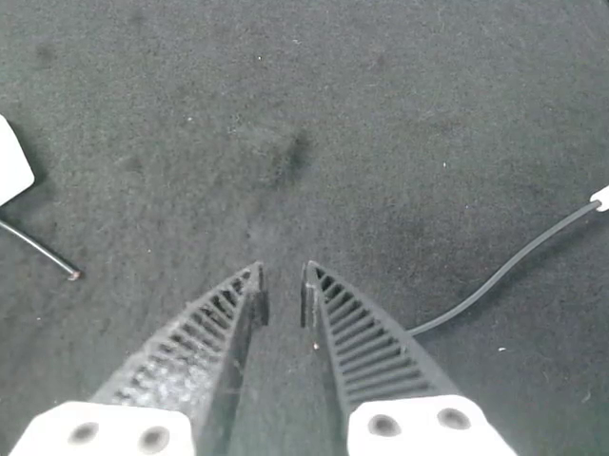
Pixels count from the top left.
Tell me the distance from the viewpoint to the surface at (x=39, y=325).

~19.7 centimetres

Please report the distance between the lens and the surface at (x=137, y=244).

~20.1 centimetres

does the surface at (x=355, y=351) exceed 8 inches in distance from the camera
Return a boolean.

False

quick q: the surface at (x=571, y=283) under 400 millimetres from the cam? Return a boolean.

True

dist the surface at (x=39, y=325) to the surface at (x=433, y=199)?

~18.6 centimetres

